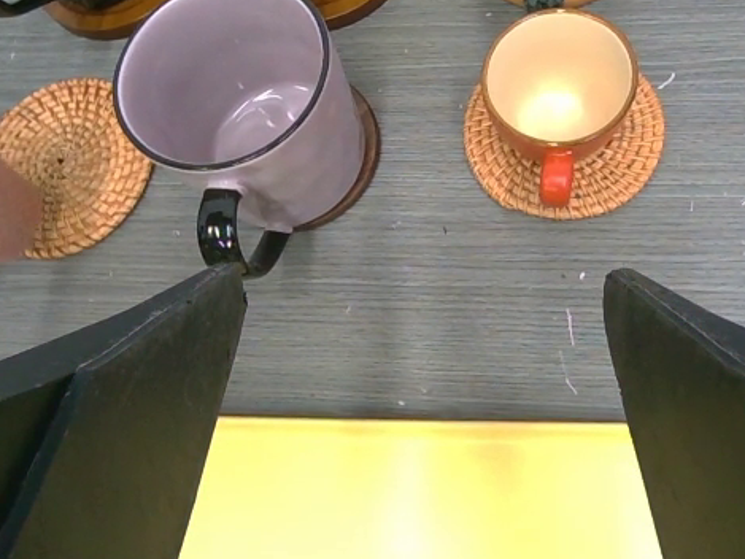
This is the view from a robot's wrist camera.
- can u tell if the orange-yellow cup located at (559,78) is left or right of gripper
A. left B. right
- B. right
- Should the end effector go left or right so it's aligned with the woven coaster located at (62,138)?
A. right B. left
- B. left
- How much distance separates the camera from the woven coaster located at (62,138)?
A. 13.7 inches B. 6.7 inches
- A. 13.7 inches
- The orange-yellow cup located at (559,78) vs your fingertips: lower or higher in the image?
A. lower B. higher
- B. higher
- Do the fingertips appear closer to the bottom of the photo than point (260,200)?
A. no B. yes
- B. yes
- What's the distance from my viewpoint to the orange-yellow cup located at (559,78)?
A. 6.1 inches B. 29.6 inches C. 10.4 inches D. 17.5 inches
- C. 10.4 inches
